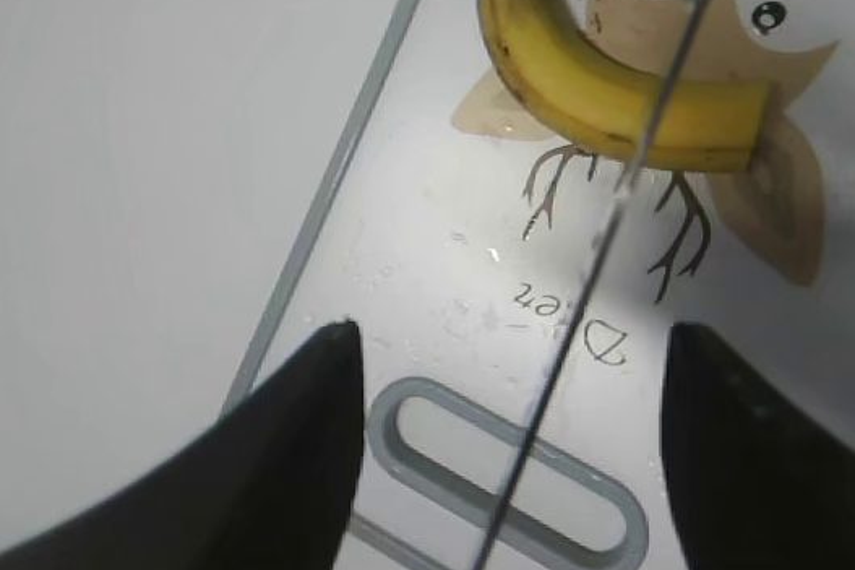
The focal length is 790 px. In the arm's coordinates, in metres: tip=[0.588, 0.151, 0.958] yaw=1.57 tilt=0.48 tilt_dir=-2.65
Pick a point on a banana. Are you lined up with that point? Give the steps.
Banana: at (594, 99)
Going straight down, the gripper lands at: (617, 292)
Gap right in the picture ~ -0.004 m
Gap up in the picture ~ 0.065 m
Picture right, in the arm's axes = (cos(yaw), sin(yaw)) = (cos(1.57), sin(1.57)) = (0.001, 1.000)
Picture up, in the arm's axes = (-sin(yaw), cos(yaw)) = (-1.000, 0.001)
Move = gap right * picture right + gap up * picture up = -0.004 * (0.001, 1.000) + 0.065 * (-1.000, 0.001) = (-0.065, -0.004) m
New position = tip + move = (0.588, 0.151) + (-0.065, -0.004) = (0.523, 0.147) m
Distance to move = sqrt((-0.065)**2 + (-0.004)**2) = 0.065 m
Lined up (within 0.02 m)? 0.065 >= 0.02, so no
